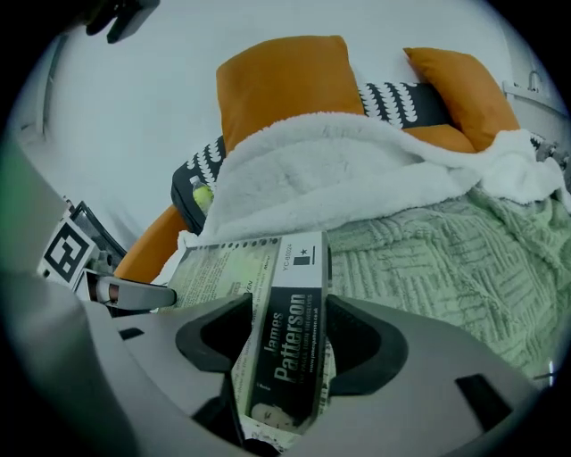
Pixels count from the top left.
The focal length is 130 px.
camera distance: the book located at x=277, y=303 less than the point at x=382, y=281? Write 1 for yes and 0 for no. 1
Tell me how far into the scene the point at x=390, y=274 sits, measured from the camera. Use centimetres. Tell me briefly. Approximately 13.3 centimeters.
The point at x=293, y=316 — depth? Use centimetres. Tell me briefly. The point at x=293, y=316 sits about 9.9 centimeters away.
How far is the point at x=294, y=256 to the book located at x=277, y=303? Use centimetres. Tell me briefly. Somewhere around 4.4 centimeters.
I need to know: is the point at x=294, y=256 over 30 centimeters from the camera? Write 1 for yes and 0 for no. 0
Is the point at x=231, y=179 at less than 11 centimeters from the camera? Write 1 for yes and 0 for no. 0
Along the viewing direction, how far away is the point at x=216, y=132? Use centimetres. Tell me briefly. Approximately 40.8 centimeters.
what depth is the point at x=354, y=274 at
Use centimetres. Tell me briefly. The depth is 15.2 centimeters.
